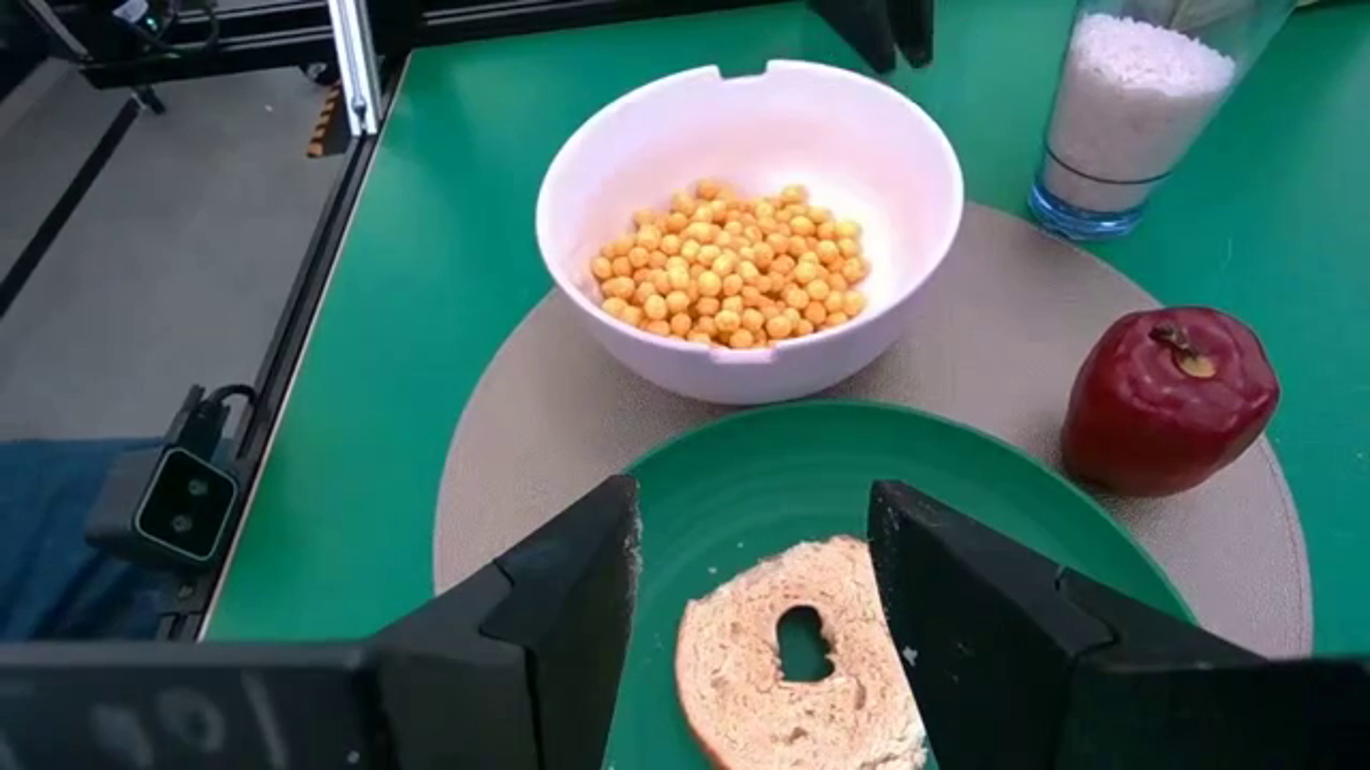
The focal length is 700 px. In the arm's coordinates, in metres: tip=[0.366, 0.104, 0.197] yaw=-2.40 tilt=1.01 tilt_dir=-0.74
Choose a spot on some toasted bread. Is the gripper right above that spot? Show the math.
Toasted bread: pixel (803, 655)
Going straight down, the gripper lands at: (795, 729)
Error right in the image ≈ 0.006 m
Error up in the image ≈ 0.027 m
Image right, in the arm's axes = (cos(yaw), sin(yaw)) = (cos(-2.40), sin(-2.40)) = (-0.737, -0.675)
Image up, in the arm's axes = (-sin(yaw), cos(yaw)) = (0.675, -0.737)
Move = error right * image right + error up * image up = 0.006 * (-0.737, -0.675) + 0.027 * (0.675, -0.737) = (0.014, -0.024) m
Goal = tip + move = (0.366, 0.104) + (0.014, -0.024) = (0.380, 0.080) m
Length of the move = sqrt(0.014^2 + (-0.024)^2) = 0.028 m
Lined up (within 0.02 m)? 0.028 >= 0.02, so no
